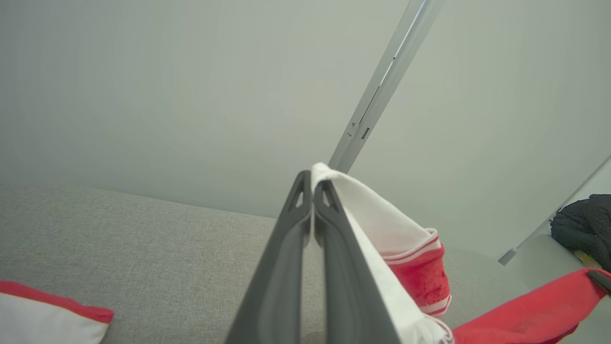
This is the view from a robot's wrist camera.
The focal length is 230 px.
Q1. Depth reading at the grey metal rail located at (x=382, y=86)? (Unit: centimeters)
A1. approximately 59.2 cm

Q2. For the surface at (x=318, y=133) and the surface at (x=223, y=281), whose distance to the camera is larger?
A2. the surface at (x=318, y=133)

Q3. does the camera sit more than 10 cm from the surface at (x=215, y=236)
A3. yes

Q4. Along the optical axis, what's the offset from the surface at (x=75, y=263) to the surface at (x=503, y=156)? (Unit: centimeters)
A4. approximately 55.2 cm

Q5. Taking depth into account, what's the distance between the surface at (x=75, y=263) and the surface at (x=317, y=98)? (Unit: centimeters)
A5. approximately 50.8 cm

Q6. If you stretched a string from the grey metal rail located at (x=382, y=86) straight to the surface at (x=223, y=281), how long would it be? (Unit: centimeters)
A6. approximately 55.0 cm

Q7. Along the viewing direction, how far away is the surface at (x=284, y=97)? (Unit: centimeters)
A7. approximately 55.1 cm

Q8. camera to the surface at (x=317, y=98) distance pls
(Unit: centimeters)
A8. approximately 56.8 cm

